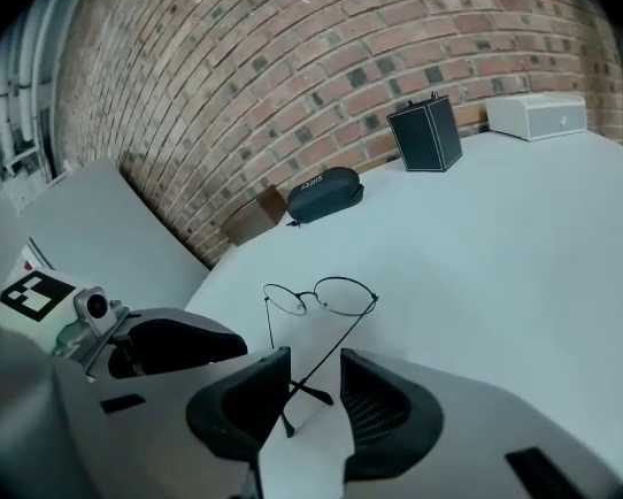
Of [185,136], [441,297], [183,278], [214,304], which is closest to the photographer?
[441,297]

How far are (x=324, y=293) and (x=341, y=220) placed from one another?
0.160m

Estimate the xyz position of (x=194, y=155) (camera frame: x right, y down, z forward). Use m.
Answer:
(-0.422, -0.347, 0.531)

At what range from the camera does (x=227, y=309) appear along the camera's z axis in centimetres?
30.3

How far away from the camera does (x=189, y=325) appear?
114mm

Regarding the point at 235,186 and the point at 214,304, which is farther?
the point at 235,186

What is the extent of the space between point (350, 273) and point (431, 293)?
0.308 ft

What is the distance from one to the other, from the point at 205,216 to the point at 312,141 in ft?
1.850

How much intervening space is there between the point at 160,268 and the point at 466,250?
3.190 ft

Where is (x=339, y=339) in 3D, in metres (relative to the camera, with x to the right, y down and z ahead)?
(0.025, 0.082, 0.143)

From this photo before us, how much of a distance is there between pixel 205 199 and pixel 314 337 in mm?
727

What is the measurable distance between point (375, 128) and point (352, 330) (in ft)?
1.580

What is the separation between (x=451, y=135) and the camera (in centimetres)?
22.8

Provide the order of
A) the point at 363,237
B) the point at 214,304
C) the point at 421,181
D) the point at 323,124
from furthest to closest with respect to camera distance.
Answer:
the point at 323,124
the point at 214,304
the point at 421,181
the point at 363,237

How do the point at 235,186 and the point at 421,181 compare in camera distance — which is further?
the point at 235,186

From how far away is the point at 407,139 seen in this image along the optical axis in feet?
0.869

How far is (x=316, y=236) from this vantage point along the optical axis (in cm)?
31.8

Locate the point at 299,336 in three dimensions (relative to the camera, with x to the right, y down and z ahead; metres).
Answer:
(-0.013, 0.092, 0.170)

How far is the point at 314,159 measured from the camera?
1.586 feet

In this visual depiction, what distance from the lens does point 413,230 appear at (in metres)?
0.194

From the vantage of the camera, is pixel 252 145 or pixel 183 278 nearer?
pixel 252 145

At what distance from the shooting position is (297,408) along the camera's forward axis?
11.2cm

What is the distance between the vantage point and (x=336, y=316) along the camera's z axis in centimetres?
16.4
